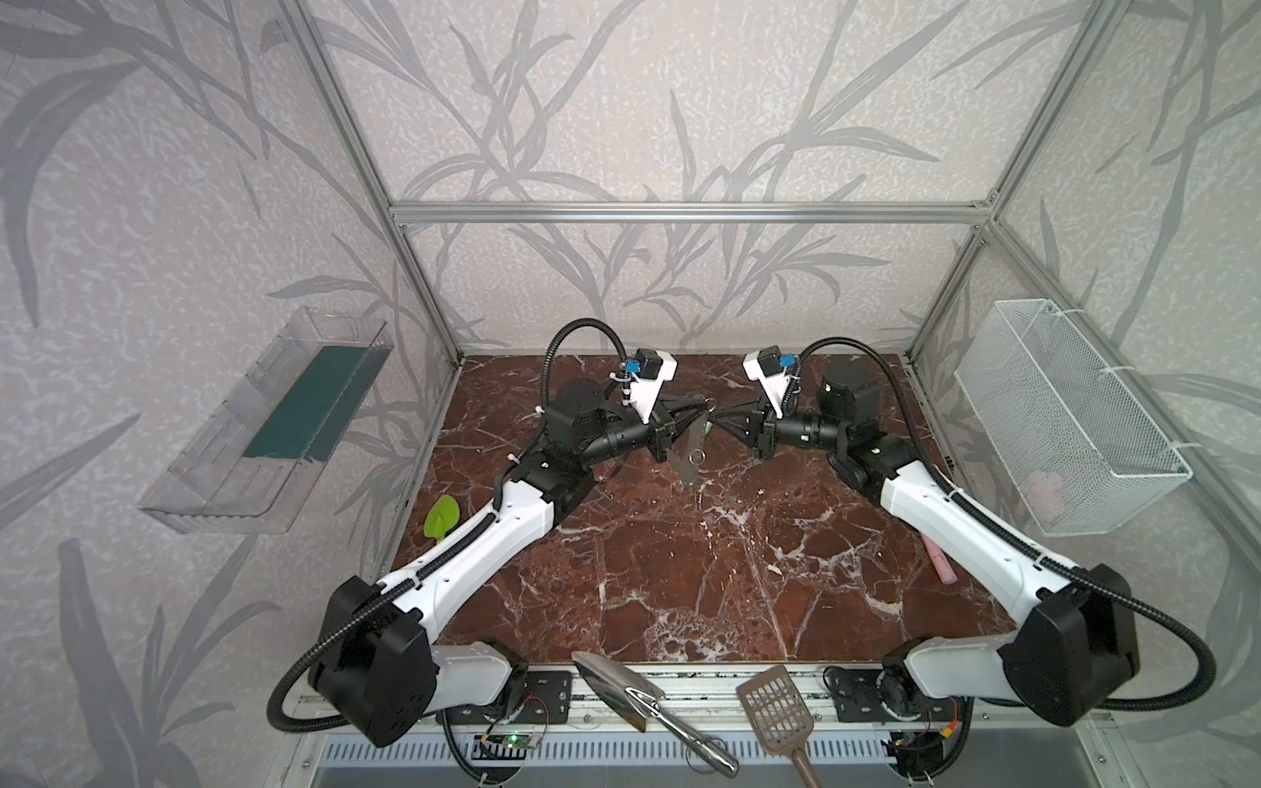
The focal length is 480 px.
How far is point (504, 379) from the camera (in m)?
1.189
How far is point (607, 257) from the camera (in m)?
1.069
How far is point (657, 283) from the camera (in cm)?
112.3
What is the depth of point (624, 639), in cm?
81.7
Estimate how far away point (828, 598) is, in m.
0.858
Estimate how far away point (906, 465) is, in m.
0.567
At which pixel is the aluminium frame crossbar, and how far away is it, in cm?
(397, 213), 96.0 cm
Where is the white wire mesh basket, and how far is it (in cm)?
(1066, 457), 79.6 cm
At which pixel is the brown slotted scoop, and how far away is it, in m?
(776, 706), 0.727 m
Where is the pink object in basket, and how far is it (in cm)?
(1043, 502), 74.6 cm
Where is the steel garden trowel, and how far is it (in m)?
(632, 694), 0.743 m
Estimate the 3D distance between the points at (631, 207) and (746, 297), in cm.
36.4
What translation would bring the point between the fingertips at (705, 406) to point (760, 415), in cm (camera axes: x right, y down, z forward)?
7.3, 1.3, -3.5
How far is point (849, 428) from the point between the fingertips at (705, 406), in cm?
19.8
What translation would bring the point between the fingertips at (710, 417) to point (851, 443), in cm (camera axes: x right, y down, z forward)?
16.9, 2.9, -10.5
